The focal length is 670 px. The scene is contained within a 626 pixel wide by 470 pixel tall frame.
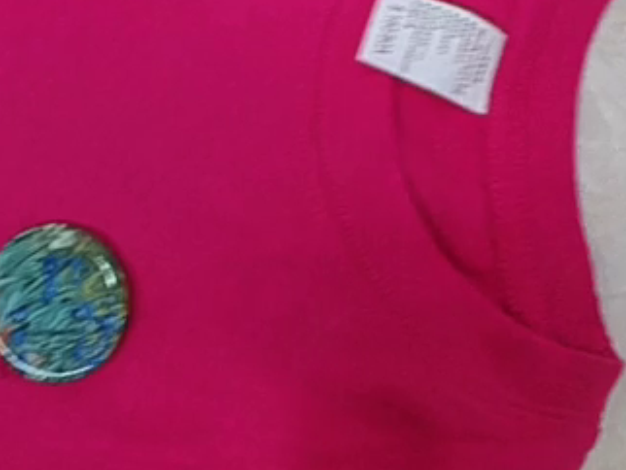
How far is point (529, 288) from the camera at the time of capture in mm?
177

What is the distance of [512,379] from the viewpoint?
172 millimetres

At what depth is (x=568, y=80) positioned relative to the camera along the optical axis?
0.617ft

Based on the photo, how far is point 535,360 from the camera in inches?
6.78

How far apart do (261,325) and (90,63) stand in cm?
9.0

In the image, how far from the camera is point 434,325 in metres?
0.17

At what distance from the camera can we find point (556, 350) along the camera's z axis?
172 millimetres

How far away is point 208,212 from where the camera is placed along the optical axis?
0.18 meters

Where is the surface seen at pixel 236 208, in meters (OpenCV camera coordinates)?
(-0.020, -0.007, 0.176)

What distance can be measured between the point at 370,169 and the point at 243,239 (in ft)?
0.13

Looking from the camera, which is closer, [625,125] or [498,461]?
[498,461]

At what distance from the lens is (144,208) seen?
175mm

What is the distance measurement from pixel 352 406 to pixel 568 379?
0.199 feet

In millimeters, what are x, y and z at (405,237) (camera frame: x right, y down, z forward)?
(24, 1, 174)

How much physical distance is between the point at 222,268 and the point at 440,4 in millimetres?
96

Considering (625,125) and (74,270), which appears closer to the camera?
(74,270)

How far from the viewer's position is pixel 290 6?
18.5 cm

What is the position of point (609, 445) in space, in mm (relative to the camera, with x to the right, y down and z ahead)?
(90, 61, 178)

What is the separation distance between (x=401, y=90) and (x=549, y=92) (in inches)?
1.81

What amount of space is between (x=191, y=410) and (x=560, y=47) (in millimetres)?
150
